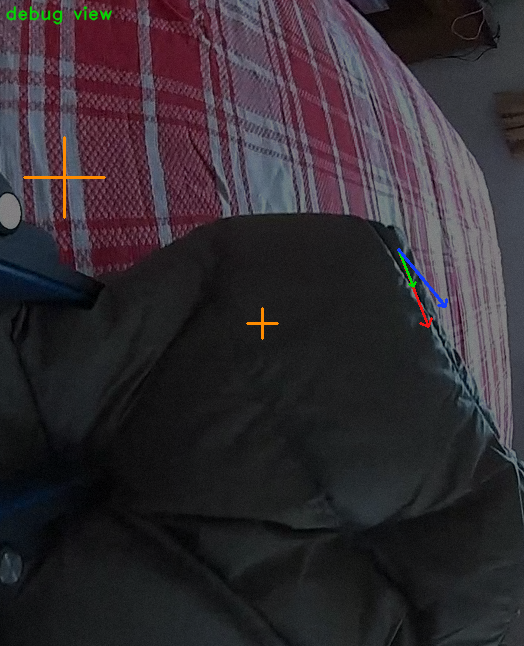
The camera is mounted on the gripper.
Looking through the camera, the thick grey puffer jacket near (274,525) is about 10 cm away.
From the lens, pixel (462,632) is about 10 cm away.
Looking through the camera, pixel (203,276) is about 11 cm away.
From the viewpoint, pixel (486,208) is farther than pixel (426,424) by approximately 90 cm.
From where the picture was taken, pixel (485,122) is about 176 cm away.
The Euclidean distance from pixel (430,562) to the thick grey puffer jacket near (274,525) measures 5 cm.
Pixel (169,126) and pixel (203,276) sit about 11 cm from each other.
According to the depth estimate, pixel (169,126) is 18 cm from the camera.
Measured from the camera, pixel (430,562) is 10 cm away.
